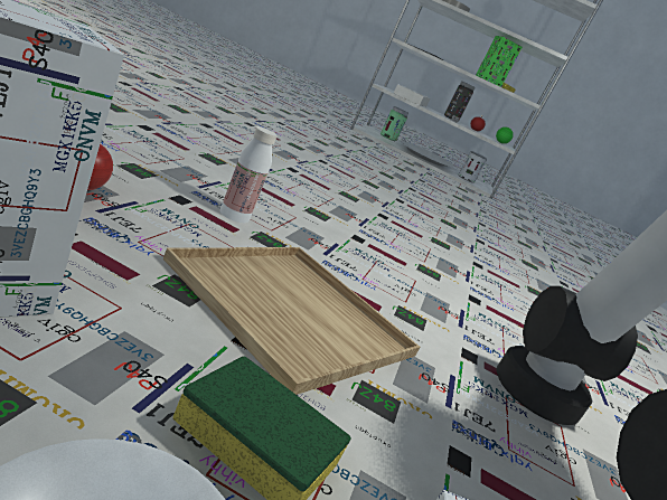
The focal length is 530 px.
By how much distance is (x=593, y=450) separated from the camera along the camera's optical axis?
587 millimetres

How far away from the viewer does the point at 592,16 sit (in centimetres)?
180.7

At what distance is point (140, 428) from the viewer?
0.356m

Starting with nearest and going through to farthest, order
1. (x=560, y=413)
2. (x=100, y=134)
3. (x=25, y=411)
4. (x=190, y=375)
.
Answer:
(x=25, y=411) < (x=100, y=134) < (x=190, y=375) < (x=560, y=413)

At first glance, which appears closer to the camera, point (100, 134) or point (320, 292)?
point (100, 134)

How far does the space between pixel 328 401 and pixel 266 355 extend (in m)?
0.068

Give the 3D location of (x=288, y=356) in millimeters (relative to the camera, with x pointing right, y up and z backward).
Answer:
(-43, -100, -499)

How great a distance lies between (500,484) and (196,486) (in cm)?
27.9

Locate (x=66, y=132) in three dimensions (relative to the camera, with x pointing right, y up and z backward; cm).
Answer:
(-17.7, 7.8, -35.4)

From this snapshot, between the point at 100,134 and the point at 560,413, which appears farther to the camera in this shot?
the point at 560,413

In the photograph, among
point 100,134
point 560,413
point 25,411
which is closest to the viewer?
point 25,411

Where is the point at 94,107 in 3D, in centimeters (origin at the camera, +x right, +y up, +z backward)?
(-16.0, 9.5, -35.7)

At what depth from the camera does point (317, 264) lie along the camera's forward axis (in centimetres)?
70.1

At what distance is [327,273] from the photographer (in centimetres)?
69.0

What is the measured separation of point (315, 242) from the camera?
80.9 centimetres

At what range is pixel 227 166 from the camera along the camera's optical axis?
0.974m

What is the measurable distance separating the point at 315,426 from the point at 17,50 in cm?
30.6

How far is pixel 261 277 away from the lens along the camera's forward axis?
62.0 centimetres

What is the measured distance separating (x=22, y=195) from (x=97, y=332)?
12.4cm

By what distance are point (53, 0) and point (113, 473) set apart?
80.69 inches

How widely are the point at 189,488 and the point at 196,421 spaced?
55mm

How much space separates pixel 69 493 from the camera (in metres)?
0.288

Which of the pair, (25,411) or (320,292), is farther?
(320,292)
